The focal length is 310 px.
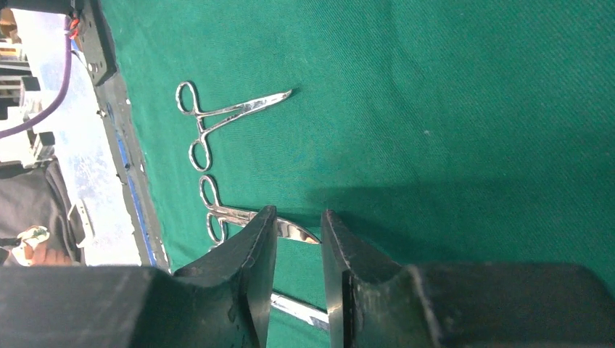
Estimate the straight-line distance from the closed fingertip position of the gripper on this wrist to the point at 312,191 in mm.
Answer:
15

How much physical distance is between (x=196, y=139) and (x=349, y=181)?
0.454ft

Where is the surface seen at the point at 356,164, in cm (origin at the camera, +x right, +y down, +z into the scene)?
(2.2, -0.6, 13.3)

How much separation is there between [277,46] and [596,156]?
4.97 inches

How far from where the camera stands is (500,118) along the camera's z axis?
0.302ft

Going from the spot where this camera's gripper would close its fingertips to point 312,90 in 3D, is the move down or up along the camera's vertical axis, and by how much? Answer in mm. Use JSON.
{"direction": "up", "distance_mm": 57}

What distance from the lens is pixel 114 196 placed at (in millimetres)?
425

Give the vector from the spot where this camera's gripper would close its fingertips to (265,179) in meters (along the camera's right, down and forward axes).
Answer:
(-0.019, -0.017, 0.032)

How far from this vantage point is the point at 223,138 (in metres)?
0.203

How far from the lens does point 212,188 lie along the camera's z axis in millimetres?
224

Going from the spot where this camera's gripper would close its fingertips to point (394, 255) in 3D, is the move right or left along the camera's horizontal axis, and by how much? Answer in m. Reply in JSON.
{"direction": "right", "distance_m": 0.041}

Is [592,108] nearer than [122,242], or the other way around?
[592,108]

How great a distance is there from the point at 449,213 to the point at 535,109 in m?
0.041

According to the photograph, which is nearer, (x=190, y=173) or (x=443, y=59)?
(x=443, y=59)

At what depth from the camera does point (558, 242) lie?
0.292ft

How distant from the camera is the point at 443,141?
105 millimetres

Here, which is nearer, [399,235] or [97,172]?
[399,235]

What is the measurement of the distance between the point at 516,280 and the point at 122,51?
345mm

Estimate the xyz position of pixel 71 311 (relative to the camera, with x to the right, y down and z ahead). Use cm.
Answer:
(-2.4, 1.4, 3.2)

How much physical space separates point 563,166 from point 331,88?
0.084m

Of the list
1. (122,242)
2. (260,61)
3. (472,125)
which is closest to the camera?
(472,125)

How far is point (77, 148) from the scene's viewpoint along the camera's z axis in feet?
1.759

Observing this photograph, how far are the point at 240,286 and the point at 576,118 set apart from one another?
0.307 ft

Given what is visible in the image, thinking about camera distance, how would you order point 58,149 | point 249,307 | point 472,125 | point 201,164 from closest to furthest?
1. point 249,307
2. point 472,125
3. point 201,164
4. point 58,149

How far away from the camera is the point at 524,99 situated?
0.087 meters

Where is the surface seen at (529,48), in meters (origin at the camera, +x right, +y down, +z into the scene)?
(0.061, -0.035, 0.084)

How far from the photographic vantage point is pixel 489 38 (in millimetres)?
90
